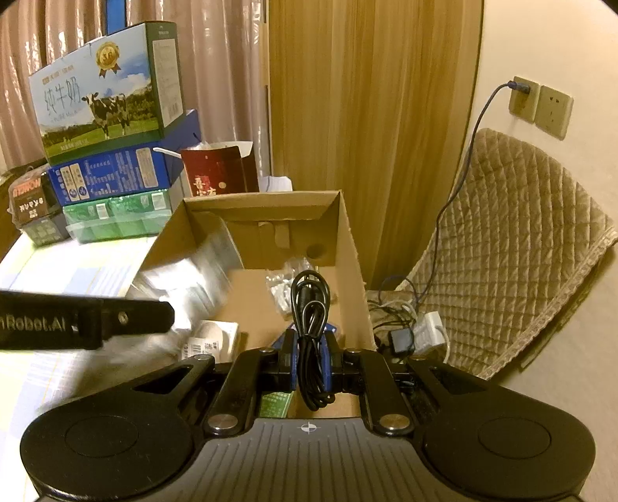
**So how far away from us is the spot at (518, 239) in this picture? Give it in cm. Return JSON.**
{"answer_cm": 44.1}

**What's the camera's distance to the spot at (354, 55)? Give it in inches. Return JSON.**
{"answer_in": 20.2}

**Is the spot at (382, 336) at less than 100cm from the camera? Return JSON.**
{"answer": true}

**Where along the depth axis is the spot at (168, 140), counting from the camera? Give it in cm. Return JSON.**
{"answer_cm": 41.9}

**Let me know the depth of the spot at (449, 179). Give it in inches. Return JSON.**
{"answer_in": 29.0}

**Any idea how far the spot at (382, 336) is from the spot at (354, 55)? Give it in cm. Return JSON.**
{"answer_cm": 64.8}

